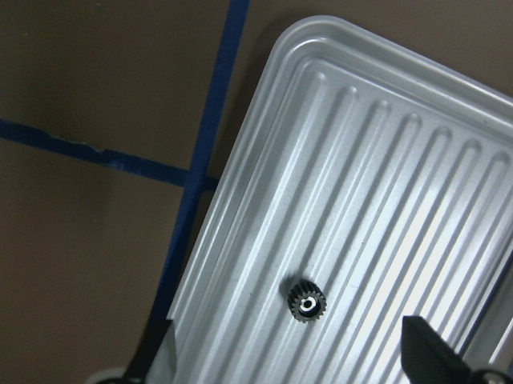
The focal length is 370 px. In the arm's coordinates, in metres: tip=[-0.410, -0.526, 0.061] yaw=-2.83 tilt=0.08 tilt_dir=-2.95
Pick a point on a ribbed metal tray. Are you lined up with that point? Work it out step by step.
Ribbed metal tray: at (241, 201)
Going straight down, the gripper lands at: (269, 276)
Gap right in the image ≈ -0.016 m
Gap up in the image ≈ 0.046 m
Image right, in the arm's axes = (cos(yaw), sin(yaw)) = (cos(-2.83), sin(-2.83)) = (-0.952, -0.307)
Image up, in the arm's axes = (-sin(yaw), cos(yaw)) = (0.307, -0.952)
Move = gap right × image right + gap up × image up = -0.016 × (-0.952, -0.307) + 0.046 × (0.307, -0.952) = (0.029, -0.039) m
Target = tip + move = (-0.410, -0.526) + (0.029, -0.039) = (-0.381, -0.565) m
Length of the move = √(0.029² + (-0.039)²) = 0.049 m
Lined up (within 0.02 m)? 0.049 ≥ 0.02, so no
